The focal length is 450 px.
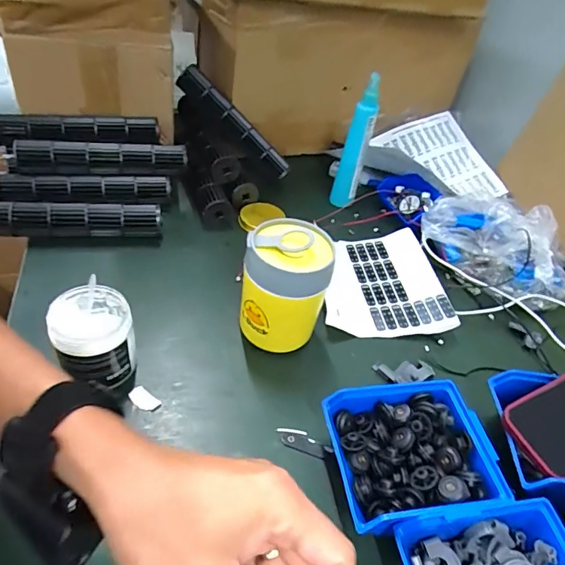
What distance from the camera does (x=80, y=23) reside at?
0.596 metres

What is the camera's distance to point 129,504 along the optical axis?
21.1 centimetres

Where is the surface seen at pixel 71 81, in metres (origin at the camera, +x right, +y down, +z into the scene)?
(-0.331, -0.316, 0.702)

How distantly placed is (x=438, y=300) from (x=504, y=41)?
0.607 metres

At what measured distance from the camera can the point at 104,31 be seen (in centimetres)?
61.3

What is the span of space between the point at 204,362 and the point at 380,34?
0.604 m

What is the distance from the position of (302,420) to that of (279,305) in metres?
0.120

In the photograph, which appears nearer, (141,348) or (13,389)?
(13,389)

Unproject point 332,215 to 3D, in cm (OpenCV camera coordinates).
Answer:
(8.4, -11.1, 74.4)

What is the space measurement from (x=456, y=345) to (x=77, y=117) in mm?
640

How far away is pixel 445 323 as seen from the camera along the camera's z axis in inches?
22.30

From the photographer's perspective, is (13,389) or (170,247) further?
(170,247)

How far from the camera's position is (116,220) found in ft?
2.005

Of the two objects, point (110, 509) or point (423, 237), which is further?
point (423, 237)

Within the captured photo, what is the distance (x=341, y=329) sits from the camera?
546mm

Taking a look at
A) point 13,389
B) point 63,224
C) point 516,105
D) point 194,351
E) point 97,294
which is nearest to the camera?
point 13,389

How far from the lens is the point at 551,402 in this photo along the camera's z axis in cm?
63.5

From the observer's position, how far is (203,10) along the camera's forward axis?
0.833m

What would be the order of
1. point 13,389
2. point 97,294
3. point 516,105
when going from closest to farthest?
1. point 13,389
2. point 97,294
3. point 516,105

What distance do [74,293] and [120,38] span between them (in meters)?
0.413

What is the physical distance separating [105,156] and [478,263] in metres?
0.571

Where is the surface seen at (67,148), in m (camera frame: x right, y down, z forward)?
(-0.306, -0.191, 0.635)

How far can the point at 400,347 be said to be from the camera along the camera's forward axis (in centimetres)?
54.9
